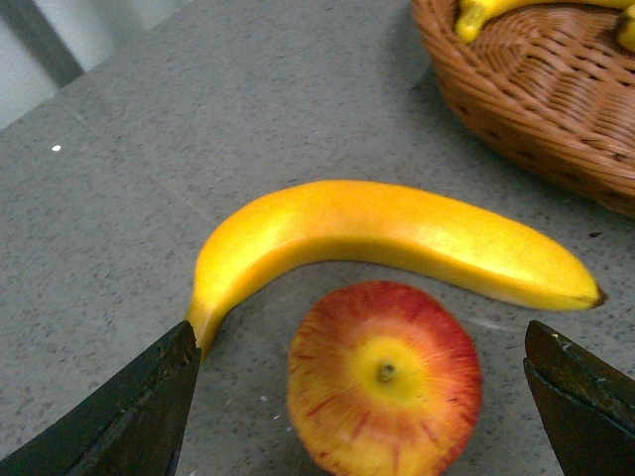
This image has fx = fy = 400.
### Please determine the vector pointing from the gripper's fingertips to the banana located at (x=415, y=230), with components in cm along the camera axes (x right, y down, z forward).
(3.6, -2.7, 7.8)

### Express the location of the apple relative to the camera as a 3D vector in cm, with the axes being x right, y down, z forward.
(2.1, 4.5, 12.4)

